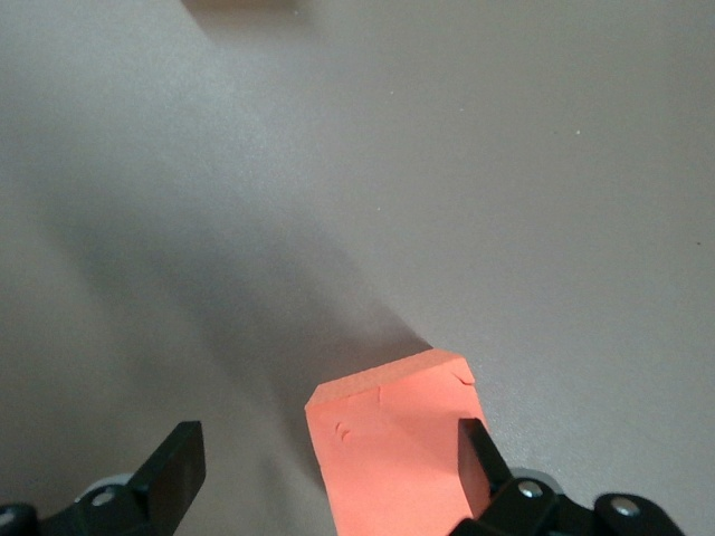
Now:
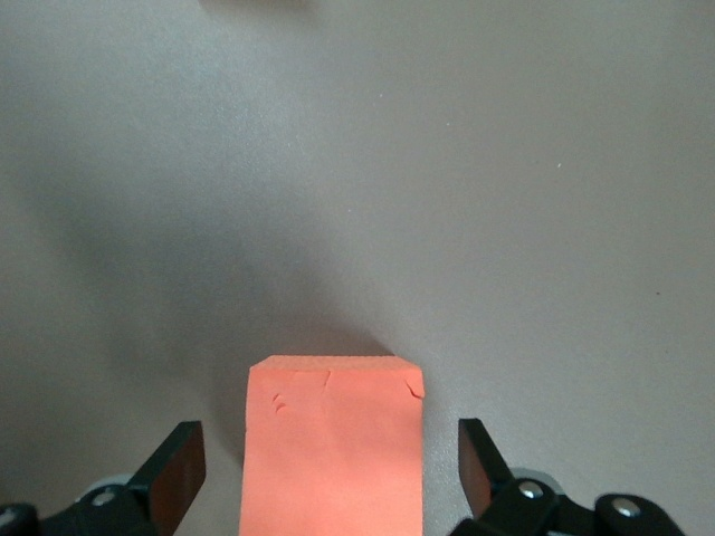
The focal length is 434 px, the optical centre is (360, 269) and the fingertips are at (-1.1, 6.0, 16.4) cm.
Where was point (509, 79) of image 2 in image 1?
[516, 58]
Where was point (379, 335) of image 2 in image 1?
[424, 327]
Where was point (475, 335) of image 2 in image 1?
[521, 311]
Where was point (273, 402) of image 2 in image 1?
[336, 432]
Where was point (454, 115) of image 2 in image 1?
[466, 100]
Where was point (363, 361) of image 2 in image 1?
[406, 364]
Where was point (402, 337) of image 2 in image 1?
[450, 324]
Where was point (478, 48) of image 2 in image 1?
[480, 32]
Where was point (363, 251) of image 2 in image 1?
[398, 246]
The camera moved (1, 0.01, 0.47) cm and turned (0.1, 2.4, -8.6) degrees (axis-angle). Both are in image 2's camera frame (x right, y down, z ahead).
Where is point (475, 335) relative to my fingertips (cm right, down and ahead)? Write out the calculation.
Same point in image 1: (521, 311)
Lens distortion: small
Without the rotation = (521, 311) rotated by (-0.1, -2.4, 8.6) degrees = (493, 333)
Parallax in x = 493 - 475 = 18 px
Pixels from centre = 493 - 360 = 133 px
Depth = (focal length · move right - pixels from centre · move ahead) / parallax = (434 · 1 - 133 · 0.47) / 18 = (434 - 62.51) / 18 = 371.49 / 18 = 20.6 cm
Right of the camera = (x - centre x) · depth / focal length = (475 - 360) · 20.6 / 434 = 5.5 cm
Down from the camera = (y - centre y) · depth / focal length = (335 - 269) · 20.6 / 434 = 3.1 cm
Offset = (right, down, depth) - fingertips = (5.5, 3.1, 20.6) - (-1.1, 6.0, 16.4) = (6.6, -2.9, 4.2) cm
Is that point where the fingertips would close? no
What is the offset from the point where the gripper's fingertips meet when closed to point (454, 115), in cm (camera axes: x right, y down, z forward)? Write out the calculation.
Same point in image 1: (466, 100)
Lens distortion: small
Without the rotation = (466, 100) rotated by (-0.1, -2.4, 8.6) degrees = (471, 119)
Parallax in x = 471 - 454 = 17 px
Pixels from centre = 471 - 360 = 111 px
Depth = (focal length · move right - pixels from centre · move ahead) / parallax = (434 · 1 - 111 · 0.47) / 17 = (434 - 52.17) / 17 = 381.83 / 17 = 22.5 cm
Right of the camera = (x - centre x) · depth / focal length = (454 - 360) · 22.5 / 434 = 4.9 cm
Down from the camera = (y - centre y) · depth / focal length = (115 - 269) · 22.5 / 434 = -8.0 cm
Offset = (right, down, depth) - fingertips = (4.9, -8.0, 22.5) - (-1.1, 6.0, 16.4) = (6.0, -14.0, 6.1) cm
Is that point where the fingertips would close? no
